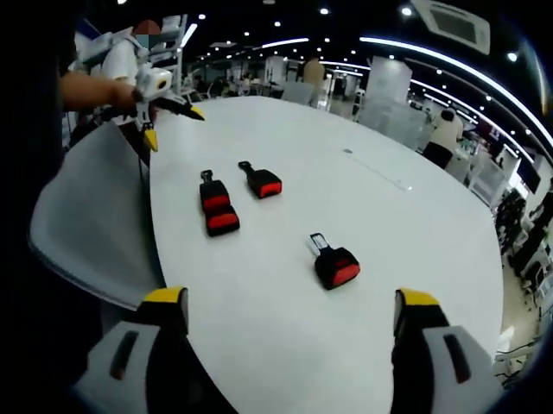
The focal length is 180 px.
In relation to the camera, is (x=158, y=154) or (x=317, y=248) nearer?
(x=317, y=248)

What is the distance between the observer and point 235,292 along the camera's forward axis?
205 mm

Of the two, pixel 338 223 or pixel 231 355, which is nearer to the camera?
pixel 231 355

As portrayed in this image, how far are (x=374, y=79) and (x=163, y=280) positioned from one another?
510.1 cm

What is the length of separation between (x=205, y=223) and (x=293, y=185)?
20.2 cm

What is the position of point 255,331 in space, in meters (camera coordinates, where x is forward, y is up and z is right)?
(0.171, -0.134, -0.030)

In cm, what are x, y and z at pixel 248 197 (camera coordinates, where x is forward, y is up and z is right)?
(34.6, 2.7, -6.4)

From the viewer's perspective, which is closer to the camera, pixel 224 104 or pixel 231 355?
pixel 231 355

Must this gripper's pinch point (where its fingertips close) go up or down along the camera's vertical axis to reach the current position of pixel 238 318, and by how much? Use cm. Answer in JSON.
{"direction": "down", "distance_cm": 6.1}

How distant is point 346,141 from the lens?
0.708 metres

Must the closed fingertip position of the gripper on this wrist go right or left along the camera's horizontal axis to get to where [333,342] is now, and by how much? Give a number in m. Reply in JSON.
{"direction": "right", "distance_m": 0.056}

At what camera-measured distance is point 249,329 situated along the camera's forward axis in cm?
17.2

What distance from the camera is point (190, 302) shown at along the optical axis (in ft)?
0.605

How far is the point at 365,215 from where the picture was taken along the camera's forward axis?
342mm

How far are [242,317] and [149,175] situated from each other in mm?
450

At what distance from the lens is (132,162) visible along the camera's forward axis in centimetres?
33.9

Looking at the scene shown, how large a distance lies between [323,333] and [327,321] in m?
0.017

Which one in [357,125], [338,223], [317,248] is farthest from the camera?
[357,125]

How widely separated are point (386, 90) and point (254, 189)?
15.661ft

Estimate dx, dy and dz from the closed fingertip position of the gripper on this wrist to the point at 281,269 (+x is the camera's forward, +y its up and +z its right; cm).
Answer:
(11.2, -1.6, -0.5)

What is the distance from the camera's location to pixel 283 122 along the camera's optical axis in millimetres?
814

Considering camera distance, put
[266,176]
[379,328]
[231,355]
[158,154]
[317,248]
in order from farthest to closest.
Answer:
[158,154] → [266,176] → [317,248] → [379,328] → [231,355]

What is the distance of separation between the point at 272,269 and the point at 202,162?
354 millimetres

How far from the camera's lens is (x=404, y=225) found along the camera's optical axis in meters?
0.331

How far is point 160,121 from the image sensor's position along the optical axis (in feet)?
2.821

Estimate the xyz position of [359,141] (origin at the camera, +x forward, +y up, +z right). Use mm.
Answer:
(754, 331, 362)

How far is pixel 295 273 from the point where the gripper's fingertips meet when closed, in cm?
11.2
